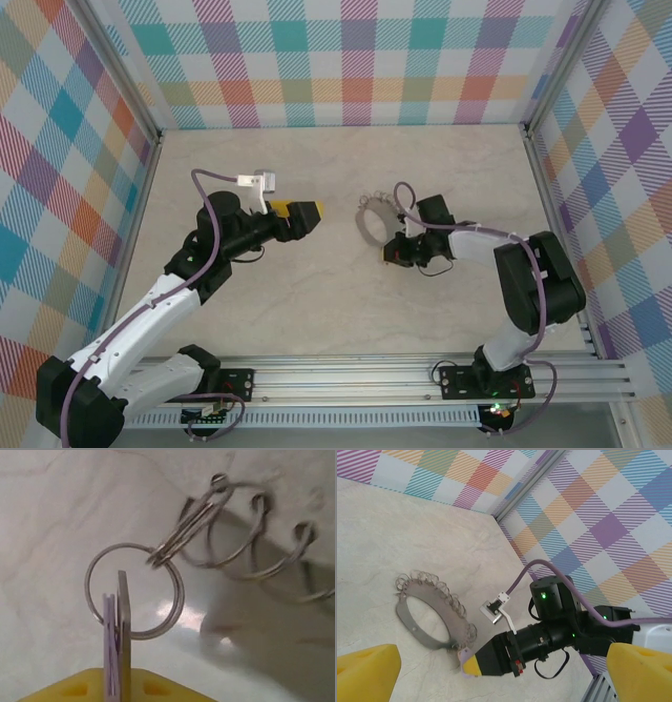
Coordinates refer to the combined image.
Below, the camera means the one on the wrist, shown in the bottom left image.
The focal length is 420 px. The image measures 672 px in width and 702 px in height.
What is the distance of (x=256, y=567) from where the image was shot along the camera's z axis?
3.80 inches

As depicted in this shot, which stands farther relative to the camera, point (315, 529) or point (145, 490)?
point (145, 490)

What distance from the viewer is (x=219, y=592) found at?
10.4 centimetres

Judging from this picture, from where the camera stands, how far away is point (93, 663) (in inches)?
5.56

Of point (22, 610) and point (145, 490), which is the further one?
point (22, 610)

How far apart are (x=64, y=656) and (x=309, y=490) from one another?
100mm

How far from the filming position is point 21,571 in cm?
15.0

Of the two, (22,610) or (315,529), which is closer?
(315,529)

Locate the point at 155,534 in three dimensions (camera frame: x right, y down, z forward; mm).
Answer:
(-3, -11, 110)

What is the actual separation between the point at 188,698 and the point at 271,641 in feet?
0.096

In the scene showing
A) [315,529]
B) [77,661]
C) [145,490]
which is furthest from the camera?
[77,661]

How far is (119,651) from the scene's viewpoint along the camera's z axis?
73 millimetres

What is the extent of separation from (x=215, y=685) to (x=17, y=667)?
0.095 metres

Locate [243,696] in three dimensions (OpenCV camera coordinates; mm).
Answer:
(18, 29, 108)

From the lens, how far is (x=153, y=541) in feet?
0.364

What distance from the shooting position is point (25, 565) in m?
0.148

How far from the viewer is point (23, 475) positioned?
136 millimetres

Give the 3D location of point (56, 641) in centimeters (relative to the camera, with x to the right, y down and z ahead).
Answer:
(-4.0, 2.3, 14.8)

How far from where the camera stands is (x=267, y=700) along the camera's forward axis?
4.12 inches

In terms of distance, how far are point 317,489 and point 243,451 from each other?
0.017 meters

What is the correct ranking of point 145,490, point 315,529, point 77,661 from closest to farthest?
point 315,529 → point 145,490 → point 77,661

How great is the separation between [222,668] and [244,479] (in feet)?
0.156
